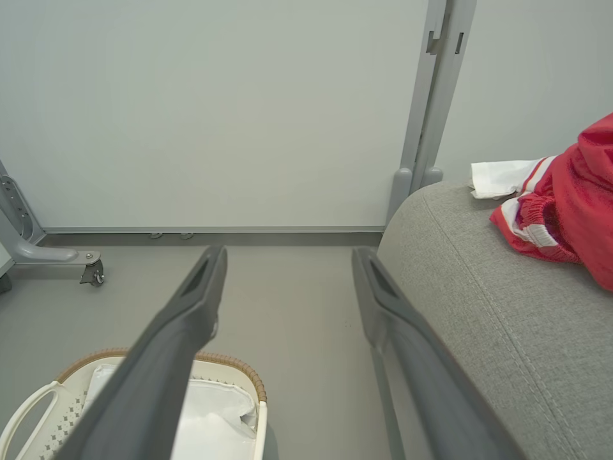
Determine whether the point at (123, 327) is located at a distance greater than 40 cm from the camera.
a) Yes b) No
a)
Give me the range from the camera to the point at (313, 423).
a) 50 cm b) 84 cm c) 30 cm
a)
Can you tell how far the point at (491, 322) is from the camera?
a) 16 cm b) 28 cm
b)
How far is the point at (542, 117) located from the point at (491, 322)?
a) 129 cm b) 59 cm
b)
